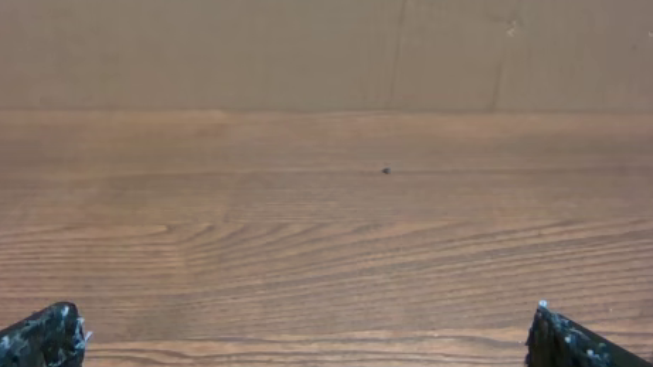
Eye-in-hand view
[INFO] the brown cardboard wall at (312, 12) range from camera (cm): 56
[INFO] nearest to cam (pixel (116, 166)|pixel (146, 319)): pixel (146, 319)
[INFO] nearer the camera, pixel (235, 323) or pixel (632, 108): pixel (235, 323)
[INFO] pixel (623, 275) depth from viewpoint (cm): 37
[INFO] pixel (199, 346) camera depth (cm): 29
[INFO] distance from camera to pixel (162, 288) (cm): 33
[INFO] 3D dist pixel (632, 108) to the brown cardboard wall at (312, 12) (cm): 48
